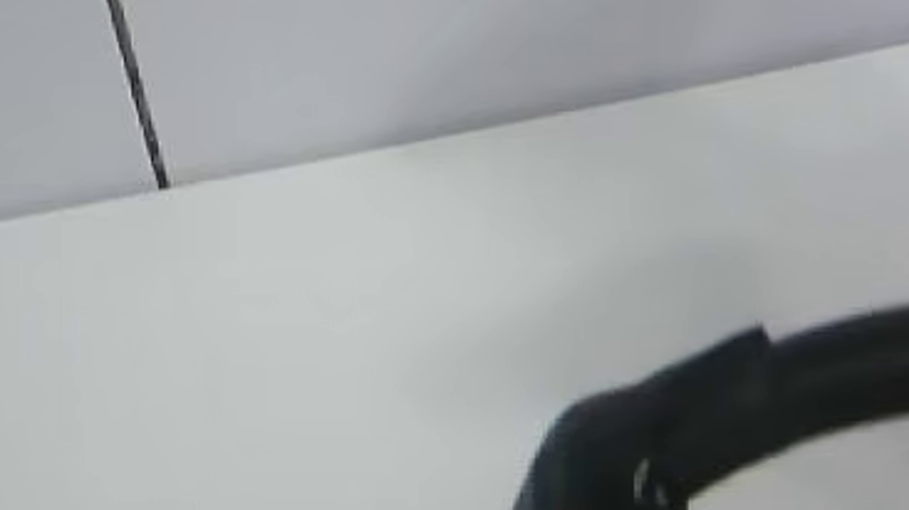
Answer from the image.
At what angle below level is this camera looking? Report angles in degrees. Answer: 35
